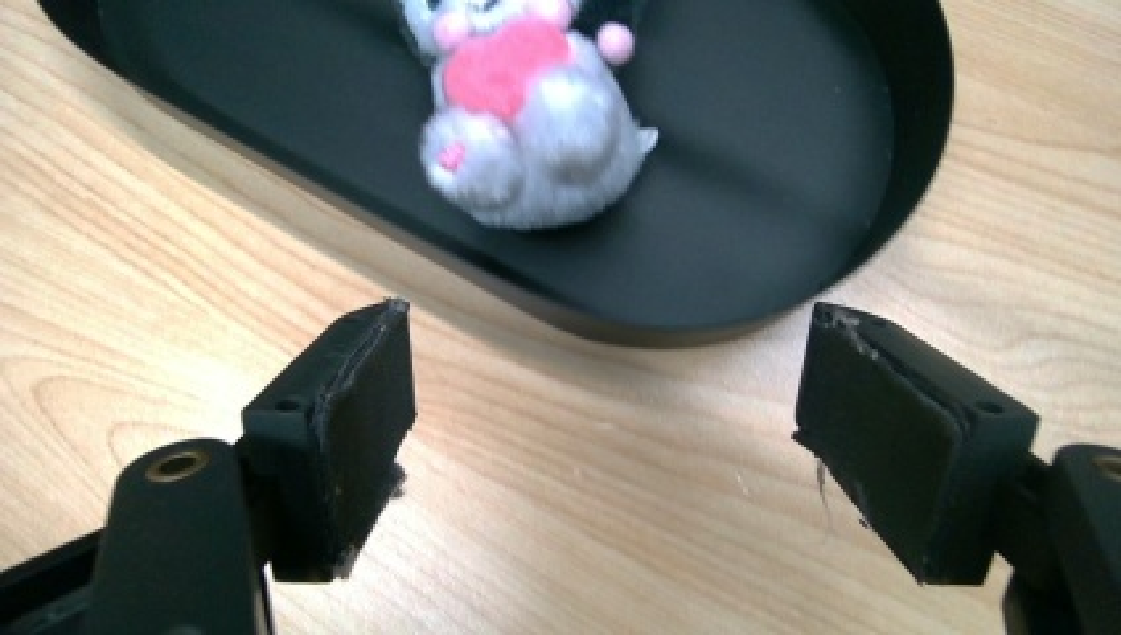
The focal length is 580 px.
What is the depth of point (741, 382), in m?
0.167
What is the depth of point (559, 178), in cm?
14.5
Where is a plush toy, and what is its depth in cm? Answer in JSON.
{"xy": [535, 144], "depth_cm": 13.8}
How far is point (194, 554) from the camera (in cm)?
5.2
